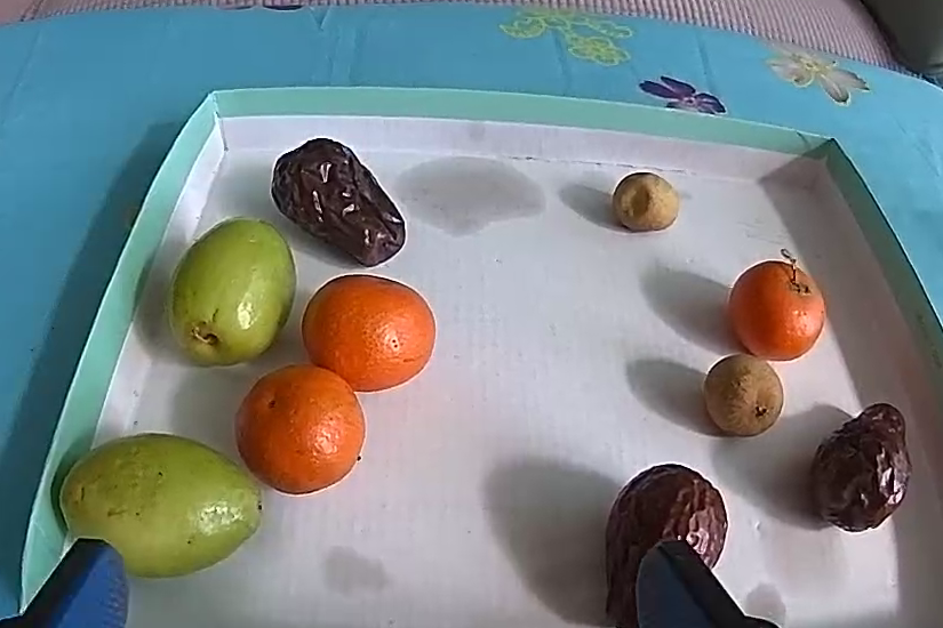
max dimension of the dark wrinkled date at pixel (326, 187) = 5 centimeters
the shallow tray at pixel (453, 558) depth value = 19 centimeters
